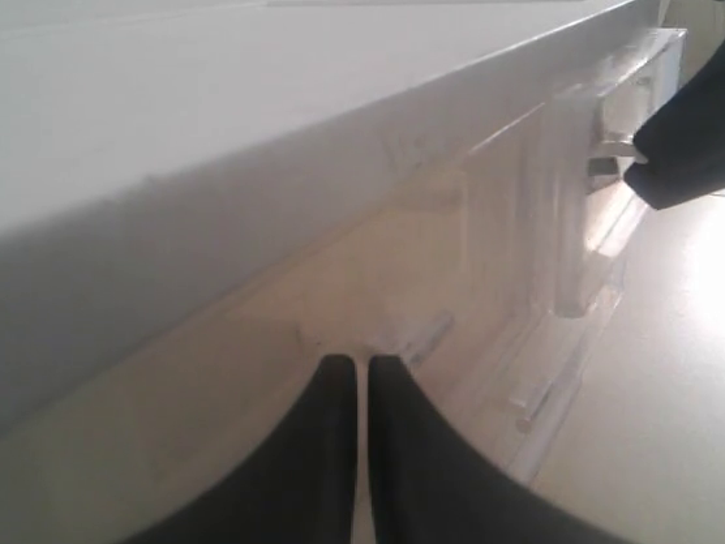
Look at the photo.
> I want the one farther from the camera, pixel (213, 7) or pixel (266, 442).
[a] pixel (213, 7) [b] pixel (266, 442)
[a]
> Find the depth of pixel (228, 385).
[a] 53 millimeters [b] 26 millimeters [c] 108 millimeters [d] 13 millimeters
[c]
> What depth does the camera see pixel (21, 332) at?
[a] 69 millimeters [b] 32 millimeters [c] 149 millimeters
[a]
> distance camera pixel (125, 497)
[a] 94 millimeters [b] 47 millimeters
[a]
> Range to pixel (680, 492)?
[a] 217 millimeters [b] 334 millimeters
[b]
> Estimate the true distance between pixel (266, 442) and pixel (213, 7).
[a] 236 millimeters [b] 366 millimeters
[b]
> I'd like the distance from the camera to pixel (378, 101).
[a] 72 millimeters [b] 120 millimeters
[b]
